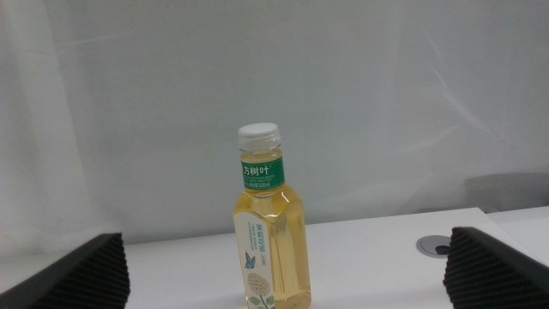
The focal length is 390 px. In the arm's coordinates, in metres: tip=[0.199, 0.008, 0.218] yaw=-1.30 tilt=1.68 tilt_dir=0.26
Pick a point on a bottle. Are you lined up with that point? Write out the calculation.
Bottle: pixel (268, 213)
Going straight down, the gripper lands: below the image
Gap right in the image ≈ -0.018 m
Gap up in the image ≈ 0.225 m
Image right, in the arm's axes = (cos(yaw), sin(yaw)) = (cos(-1.30), sin(-1.30)) = (0.267, -0.964)
Image up, in the arm's axes = (-sin(yaw), cos(yaw)) = (0.964, 0.267)
Move = gap right × image right + gap up × image up = -0.018 × (0.267, -0.964) + 0.225 × (0.964, 0.267) = (0.212, 0.077) m
Target = tip + move = (0.199, 0.008) + (0.212, 0.077) = (0.411, 0.085) m
Length of the move = √(0.212² + 0.077²) = 0.226 m
Lined up (within 0.02 m)? 0.226 ≥ 0.02, so no
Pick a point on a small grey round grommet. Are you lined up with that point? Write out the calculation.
Small grey round grommet: pixel (431, 245)
Going straight down, the gripper lands: below the image
Gap right in the image ≈ 0.182 m
Gap up in the image ≈ 0.360 m
Image right, in the arm's axes = (cos(yaw), sin(yaw)) = (cos(-1.30), sin(-1.30)) = (0.267, -0.964)
Image up, in the arm's axes = (-sin(yaw), cos(yaw)) = (0.964, 0.267)
Move = gap right × image right + gap up × image up = 0.182 × (0.267, -0.964) + 0.360 × (0.964, 0.267) = (0.396, -0.079) m
Target = tip + move = (0.199, 0.008) + (0.396, -0.079) = (0.595, -0.071) m
Length of the move = √(0.396² + (-0.079)²) = 0.404 m
Lined up (within 0.02 m)? 0.404 ≥ 0.02, so no
